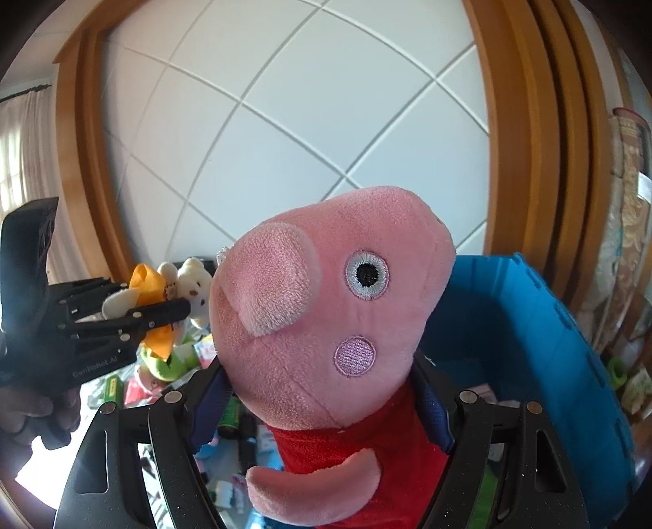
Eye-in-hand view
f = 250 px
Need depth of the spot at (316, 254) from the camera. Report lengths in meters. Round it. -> Maybe 0.08 m.
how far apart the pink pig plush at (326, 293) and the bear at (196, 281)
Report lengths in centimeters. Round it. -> I'd say 16 cm.
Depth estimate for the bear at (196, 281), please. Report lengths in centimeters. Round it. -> I'd estimate 19 cm.
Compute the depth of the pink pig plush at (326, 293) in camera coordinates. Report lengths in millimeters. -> The camera is 76 mm from the pink pig plush at (326, 293).
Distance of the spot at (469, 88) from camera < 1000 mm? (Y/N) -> Y
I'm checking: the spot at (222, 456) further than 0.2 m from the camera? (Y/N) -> Y
